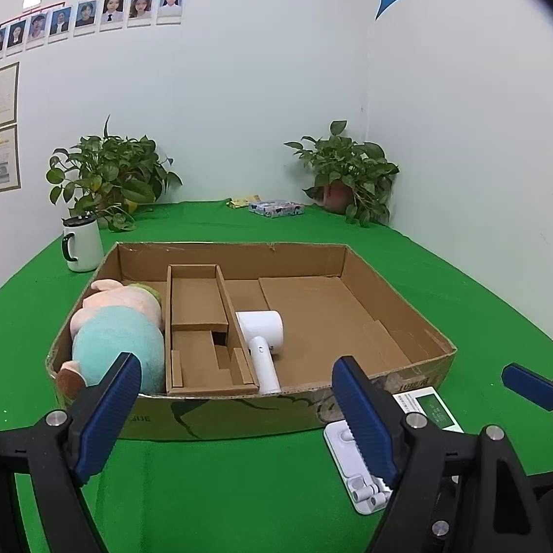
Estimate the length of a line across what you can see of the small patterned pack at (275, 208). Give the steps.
True size ≈ 21.4 cm
Opposite edges: (249, 210), (303, 207)
Apparent size = √((303 - 249)² + (210 - 207)²) = 54 px
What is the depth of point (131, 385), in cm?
10.4
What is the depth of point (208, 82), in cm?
109.0
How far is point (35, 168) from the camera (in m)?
1.14
